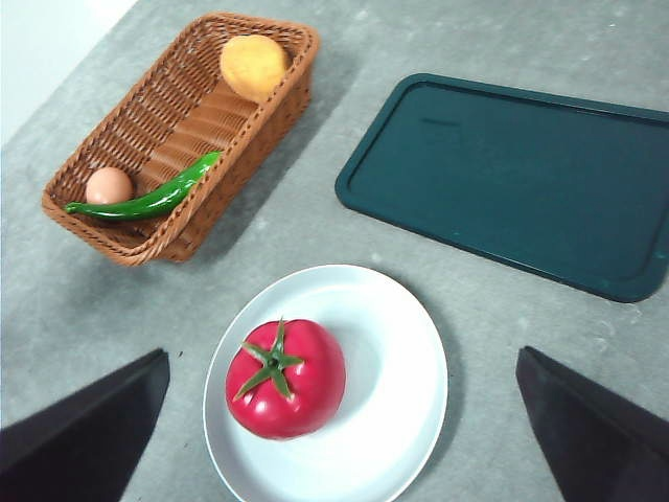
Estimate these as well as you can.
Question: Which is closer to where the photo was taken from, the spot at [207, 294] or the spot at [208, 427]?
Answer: spot at [208, 427]

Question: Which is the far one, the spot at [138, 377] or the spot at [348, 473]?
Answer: spot at [348, 473]

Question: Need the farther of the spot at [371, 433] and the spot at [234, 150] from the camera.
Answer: spot at [234, 150]

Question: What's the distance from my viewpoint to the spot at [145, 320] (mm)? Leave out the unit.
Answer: 439

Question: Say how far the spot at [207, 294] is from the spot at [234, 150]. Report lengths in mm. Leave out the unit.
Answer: 132

